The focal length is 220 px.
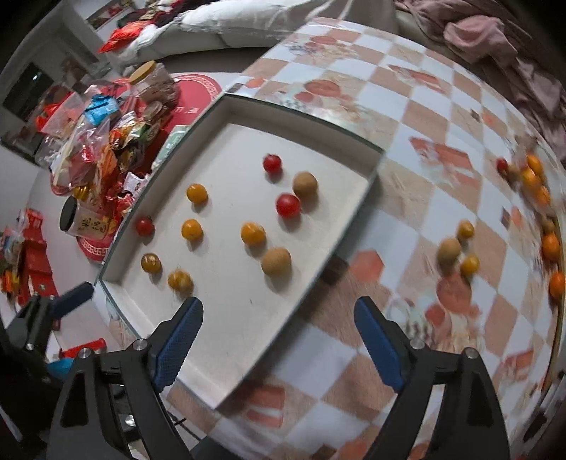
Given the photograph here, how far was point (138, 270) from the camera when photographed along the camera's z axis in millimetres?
229

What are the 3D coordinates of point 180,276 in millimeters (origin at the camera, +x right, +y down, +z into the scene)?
(-95, 35, 197)

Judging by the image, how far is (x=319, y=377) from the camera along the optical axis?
17.3cm

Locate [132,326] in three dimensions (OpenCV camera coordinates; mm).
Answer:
(-159, 93, 186)

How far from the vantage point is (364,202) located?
0.200 m

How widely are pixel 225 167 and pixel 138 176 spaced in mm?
383

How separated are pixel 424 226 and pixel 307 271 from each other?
128 millimetres

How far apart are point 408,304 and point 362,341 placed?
5.6cm

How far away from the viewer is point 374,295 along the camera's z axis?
180 mm

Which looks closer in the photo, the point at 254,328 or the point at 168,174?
the point at 254,328

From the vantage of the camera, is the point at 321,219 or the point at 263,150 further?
the point at 263,150

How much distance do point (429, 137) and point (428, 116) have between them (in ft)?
0.140

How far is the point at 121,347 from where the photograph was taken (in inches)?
8.36

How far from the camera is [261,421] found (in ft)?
0.550

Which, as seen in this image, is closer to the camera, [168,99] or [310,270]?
[310,270]

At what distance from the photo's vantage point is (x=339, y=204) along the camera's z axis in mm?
202

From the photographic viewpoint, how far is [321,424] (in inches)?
6.23
